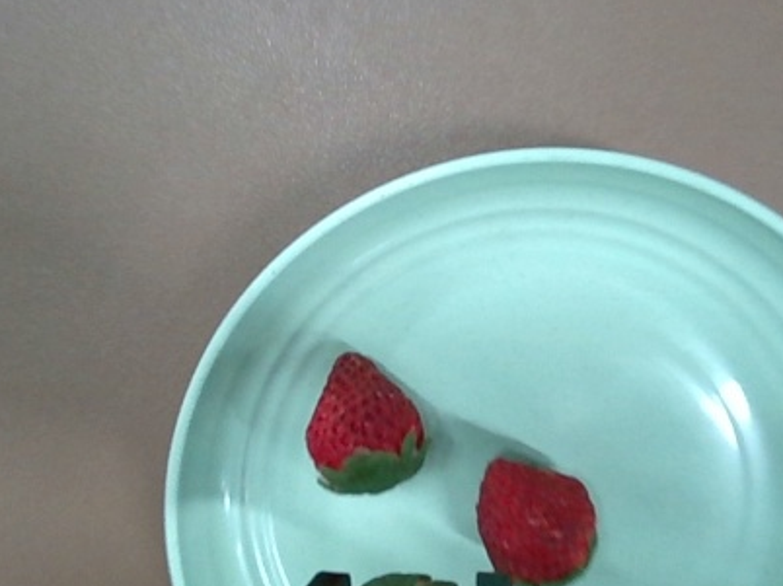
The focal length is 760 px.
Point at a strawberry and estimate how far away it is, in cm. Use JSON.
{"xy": [363, 437], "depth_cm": 18.7}
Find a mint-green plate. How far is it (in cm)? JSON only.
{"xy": [606, 310], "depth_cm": 20.5}
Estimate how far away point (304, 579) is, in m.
0.221
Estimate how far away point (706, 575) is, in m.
0.218
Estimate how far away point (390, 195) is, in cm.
18.2
